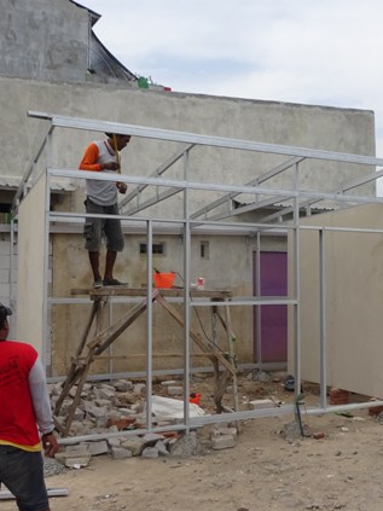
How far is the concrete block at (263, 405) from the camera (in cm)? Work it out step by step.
Endpoints: (248, 405), (275, 403)
Actual size ≈ 32.1 cm
Apparent size = √((275 - 248)² + (405 - 403)²) = 27 px
Focal length ≈ 560 px
Distance from the camera = focal length × actual size / apparent size = 560 × 32.1 / 27 = 665.8 cm
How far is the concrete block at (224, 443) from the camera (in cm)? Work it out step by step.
Endpoints: (210, 444), (236, 439)
Actual size ≈ 25.3 cm
Apparent size = √((236 - 210)² + (444 - 439)²) = 26 px
Distance from the camera = focal length × actual size / apparent size = 560 × 25.3 / 26 = 544.9 cm
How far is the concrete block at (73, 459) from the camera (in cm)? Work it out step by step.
Endpoints: (55, 456), (91, 457)
Actual size ≈ 32.4 cm
Apparent size = √((91 - 55)² + (457 - 456)²) = 36 px
Distance from the camera = focal length × actual size / apparent size = 560 × 32.4 / 36 = 504.0 cm
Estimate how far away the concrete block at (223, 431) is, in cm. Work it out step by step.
Endpoints: (213, 431), (237, 431)
Actual size ≈ 25.1 cm
Apparent size = 237 - 213 = 24 px
Distance from the camera = focal length × actual size / apparent size = 560 × 25.1 / 24 = 585.7 cm
